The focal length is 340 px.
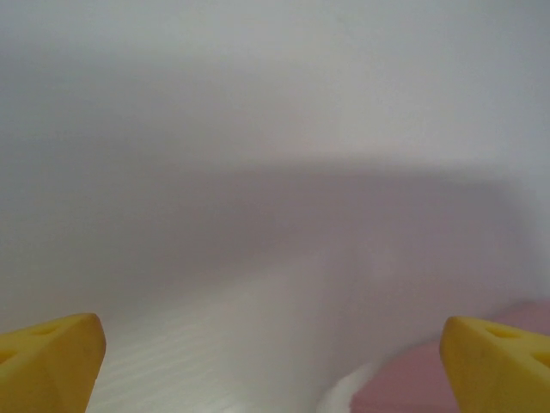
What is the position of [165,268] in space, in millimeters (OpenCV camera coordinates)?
(-40, 23, 127)

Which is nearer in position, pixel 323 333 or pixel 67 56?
pixel 67 56

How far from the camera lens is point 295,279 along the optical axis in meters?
0.160

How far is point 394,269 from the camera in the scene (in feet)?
0.663

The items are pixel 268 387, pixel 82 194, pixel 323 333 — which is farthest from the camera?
pixel 323 333

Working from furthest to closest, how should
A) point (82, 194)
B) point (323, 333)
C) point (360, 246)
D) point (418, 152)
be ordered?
point (418, 152) > point (360, 246) > point (323, 333) > point (82, 194)

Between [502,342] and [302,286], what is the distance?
0.095 m

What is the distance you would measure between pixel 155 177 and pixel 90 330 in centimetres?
6.0

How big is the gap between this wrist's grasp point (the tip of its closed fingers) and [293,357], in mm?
70

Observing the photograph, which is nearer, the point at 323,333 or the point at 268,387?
the point at 268,387

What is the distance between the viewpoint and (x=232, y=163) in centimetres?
14.9

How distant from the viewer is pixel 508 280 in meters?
0.286

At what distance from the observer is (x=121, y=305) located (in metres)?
0.116

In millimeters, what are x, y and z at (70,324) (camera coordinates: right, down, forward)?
(-50, 29, 82)

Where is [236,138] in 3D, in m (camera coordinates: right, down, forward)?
(-0.016, -0.031, 0.152)

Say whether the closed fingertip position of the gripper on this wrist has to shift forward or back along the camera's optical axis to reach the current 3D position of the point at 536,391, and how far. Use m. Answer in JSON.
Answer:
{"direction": "back", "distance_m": 0.031}

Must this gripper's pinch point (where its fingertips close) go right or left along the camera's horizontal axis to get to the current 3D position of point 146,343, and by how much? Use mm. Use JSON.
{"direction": "left", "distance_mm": 47}

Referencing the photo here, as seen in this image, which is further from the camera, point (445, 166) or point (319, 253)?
point (445, 166)

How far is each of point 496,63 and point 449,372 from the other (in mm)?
356

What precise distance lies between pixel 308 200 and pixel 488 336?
0.344 ft

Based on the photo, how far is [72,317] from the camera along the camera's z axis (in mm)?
86

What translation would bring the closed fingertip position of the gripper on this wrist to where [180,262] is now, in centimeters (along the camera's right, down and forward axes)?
(-3.8, -1.3, 3.7)

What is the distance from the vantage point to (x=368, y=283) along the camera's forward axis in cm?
18.8

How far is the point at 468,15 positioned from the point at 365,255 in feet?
0.900

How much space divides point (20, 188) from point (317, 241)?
0.407ft

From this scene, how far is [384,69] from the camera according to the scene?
22.5cm

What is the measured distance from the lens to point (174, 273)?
0.421ft
